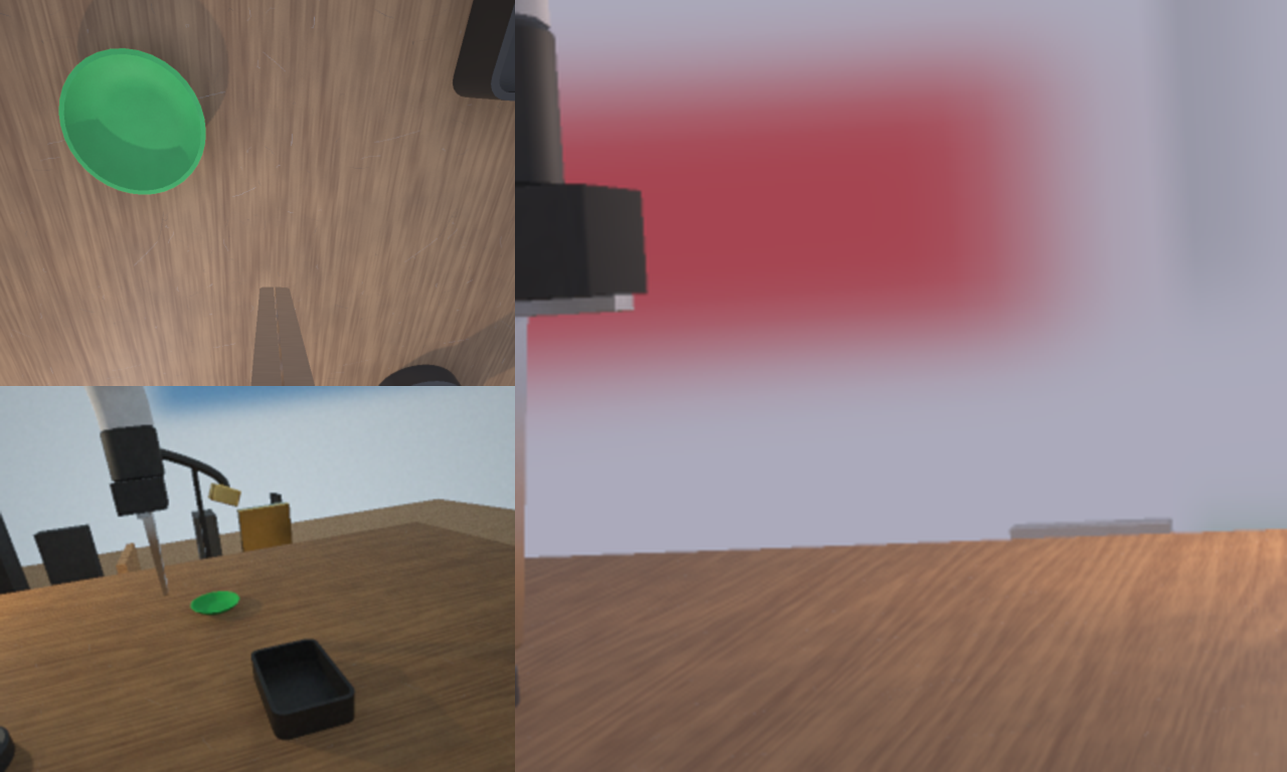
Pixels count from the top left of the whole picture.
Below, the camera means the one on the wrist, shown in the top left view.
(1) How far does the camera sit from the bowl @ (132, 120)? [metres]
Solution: 0.184 meters.
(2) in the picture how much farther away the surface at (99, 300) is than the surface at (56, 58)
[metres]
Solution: 0.072 meters.
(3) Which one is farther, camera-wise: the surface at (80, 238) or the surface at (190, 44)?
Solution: The surface at (80, 238).
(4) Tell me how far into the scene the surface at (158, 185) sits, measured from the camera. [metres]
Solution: 0.191 meters.
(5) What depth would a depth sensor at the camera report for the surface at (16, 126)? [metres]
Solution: 0.187 meters.
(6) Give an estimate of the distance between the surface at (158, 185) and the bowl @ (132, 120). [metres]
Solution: 0.045 meters.
